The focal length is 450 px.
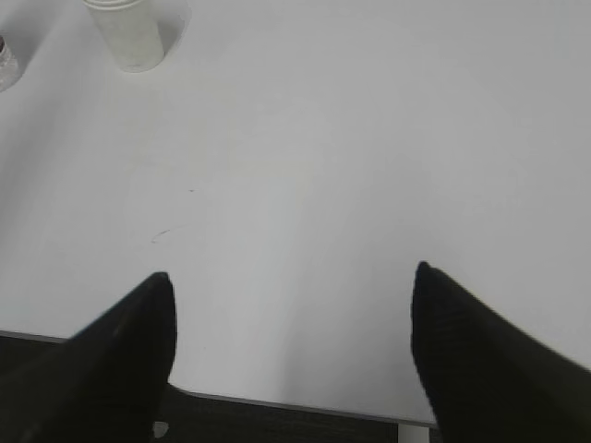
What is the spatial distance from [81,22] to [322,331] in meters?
0.470

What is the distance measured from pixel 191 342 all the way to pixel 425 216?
0.705ft

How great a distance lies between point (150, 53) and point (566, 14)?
48.1 cm

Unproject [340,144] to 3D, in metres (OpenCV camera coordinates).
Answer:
(0.041, -0.058, 0.435)

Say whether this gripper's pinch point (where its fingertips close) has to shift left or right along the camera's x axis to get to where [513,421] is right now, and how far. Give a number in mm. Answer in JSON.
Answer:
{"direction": "right", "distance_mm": 34}

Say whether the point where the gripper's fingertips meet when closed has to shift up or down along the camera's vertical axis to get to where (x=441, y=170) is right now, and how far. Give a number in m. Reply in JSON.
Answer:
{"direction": "up", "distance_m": 0.057}

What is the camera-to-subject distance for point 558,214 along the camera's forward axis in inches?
15.20

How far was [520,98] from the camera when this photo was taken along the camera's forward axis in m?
0.463

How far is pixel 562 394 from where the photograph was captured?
0.217 ft

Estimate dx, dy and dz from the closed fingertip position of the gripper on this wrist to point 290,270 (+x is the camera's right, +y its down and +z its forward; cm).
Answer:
(-0.5, 2.8, 24.2)

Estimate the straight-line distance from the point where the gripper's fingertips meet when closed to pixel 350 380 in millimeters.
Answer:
222

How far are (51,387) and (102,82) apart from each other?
1.577ft

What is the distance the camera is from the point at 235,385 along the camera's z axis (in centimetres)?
31.7

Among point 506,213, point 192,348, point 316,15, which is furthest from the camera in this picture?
point 316,15

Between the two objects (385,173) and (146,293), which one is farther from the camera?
(385,173)

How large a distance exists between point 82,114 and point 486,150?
399 millimetres

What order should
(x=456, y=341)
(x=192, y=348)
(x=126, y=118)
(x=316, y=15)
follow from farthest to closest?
(x=316, y=15)
(x=126, y=118)
(x=192, y=348)
(x=456, y=341)

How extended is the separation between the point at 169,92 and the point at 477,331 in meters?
0.452

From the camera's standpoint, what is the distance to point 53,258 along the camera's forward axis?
1.227 feet

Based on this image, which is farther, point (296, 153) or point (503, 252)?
point (296, 153)

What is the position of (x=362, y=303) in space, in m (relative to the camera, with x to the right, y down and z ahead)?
(0.050, 0.075, 0.347)

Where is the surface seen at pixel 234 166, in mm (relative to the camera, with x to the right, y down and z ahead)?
(-59, -36, 424)

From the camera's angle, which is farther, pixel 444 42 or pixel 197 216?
pixel 444 42

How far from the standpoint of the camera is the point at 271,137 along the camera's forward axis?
443mm

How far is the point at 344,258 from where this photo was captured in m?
0.368

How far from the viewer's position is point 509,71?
485mm

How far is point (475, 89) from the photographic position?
0.472 meters
